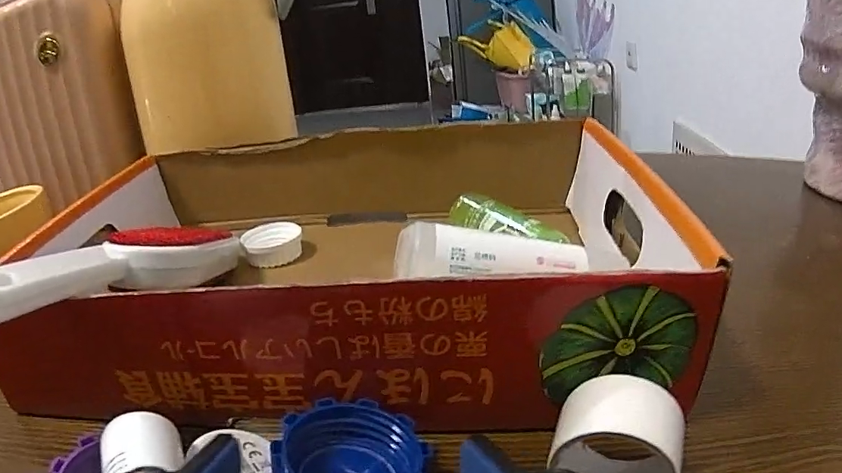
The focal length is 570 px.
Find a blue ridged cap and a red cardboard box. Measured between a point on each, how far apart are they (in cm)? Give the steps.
Blue ridged cap: pixel (348, 465), depth ≈ 19.4 cm
Red cardboard box: pixel (449, 353), depth ≈ 19.2 cm
Gap in the image plane ≈ 5.3 cm
Depth gap = 19.4 - 19.2 = 0.2 cm
Distance = sqrt(gap in the image plane^2 + depth gap^2) = sqrt(5.3^2 + 0.2^2) = 5.3 cm
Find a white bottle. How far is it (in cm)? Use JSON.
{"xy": [432, 250], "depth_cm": 18.6}
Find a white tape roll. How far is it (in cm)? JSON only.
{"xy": [630, 407], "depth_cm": 15.2}
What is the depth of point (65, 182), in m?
0.466
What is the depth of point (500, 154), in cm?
37.2
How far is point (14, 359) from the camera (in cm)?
23.2
